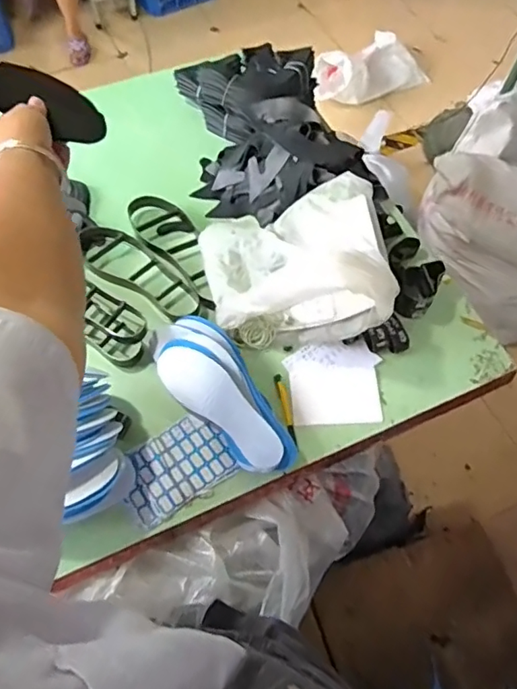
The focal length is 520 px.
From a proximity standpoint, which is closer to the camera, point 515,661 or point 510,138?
point 515,661

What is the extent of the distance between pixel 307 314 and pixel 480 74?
7.022 feet

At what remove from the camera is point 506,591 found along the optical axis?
1.32m

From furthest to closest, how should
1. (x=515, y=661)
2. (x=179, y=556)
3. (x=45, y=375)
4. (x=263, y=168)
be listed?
(x=515, y=661), (x=263, y=168), (x=179, y=556), (x=45, y=375)

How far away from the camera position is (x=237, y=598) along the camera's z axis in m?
0.84

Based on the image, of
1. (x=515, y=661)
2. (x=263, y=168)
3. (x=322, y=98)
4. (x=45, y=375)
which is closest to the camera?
(x=45, y=375)

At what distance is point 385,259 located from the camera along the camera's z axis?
869mm

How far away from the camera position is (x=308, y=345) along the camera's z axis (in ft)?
3.12

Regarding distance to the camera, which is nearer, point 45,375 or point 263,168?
point 45,375

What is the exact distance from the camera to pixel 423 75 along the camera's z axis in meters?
2.39

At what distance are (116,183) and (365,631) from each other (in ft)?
4.05

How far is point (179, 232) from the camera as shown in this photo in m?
1.08

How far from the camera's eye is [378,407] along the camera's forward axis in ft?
2.94

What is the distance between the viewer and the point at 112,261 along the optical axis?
1019 millimetres

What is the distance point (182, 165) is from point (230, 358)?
59.5 cm

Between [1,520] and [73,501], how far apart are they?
50.3cm

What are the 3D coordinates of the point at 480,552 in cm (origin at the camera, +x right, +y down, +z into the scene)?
(58.2, 54.4, 135.4)

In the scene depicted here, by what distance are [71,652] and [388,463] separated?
134.9 cm

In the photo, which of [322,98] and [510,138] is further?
[322,98]

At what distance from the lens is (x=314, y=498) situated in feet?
2.95

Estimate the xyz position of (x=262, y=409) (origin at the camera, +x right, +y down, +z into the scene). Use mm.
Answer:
(6, 108, 851)

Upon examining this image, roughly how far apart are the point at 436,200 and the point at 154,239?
1.04 metres

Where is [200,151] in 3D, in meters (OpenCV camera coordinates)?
(-0.141, -0.472, 1.257)
